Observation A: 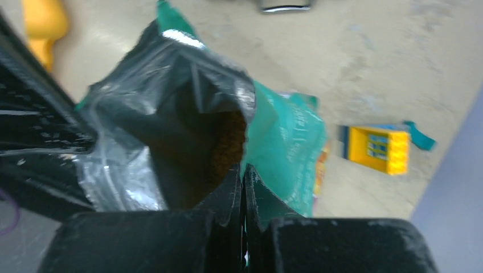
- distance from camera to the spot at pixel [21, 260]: 43.4 centimeters
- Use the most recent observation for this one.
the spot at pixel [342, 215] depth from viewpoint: 52.4 centimeters
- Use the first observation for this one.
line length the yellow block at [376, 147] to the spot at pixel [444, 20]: 32.4 centimeters
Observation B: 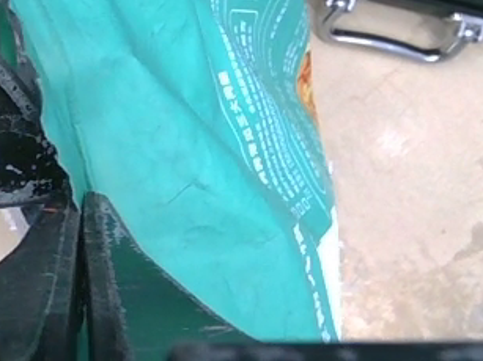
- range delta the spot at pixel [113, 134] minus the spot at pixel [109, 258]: 4.4 centimeters
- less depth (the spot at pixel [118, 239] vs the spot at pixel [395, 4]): the spot at pixel [118, 239]
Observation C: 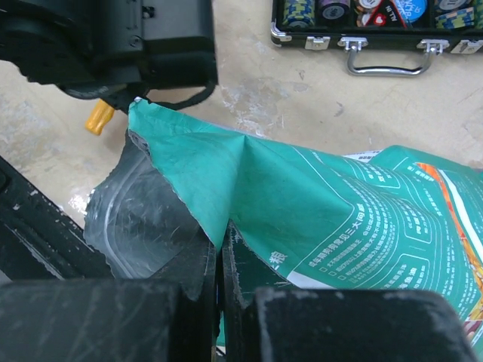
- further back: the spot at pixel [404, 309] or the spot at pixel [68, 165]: the spot at pixel [68, 165]
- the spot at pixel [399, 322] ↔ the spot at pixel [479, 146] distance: 48.5 centimeters
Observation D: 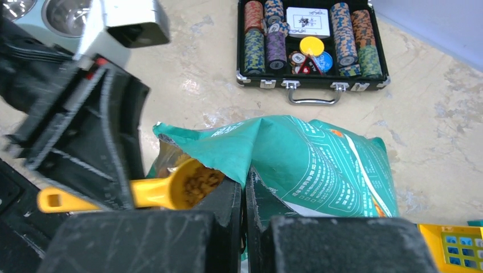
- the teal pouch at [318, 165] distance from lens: 15.3 centimeters
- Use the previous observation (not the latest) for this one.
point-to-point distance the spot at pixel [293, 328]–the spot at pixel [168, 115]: 13.3 centimeters
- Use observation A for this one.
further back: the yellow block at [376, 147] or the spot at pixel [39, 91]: the yellow block at [376, 147]
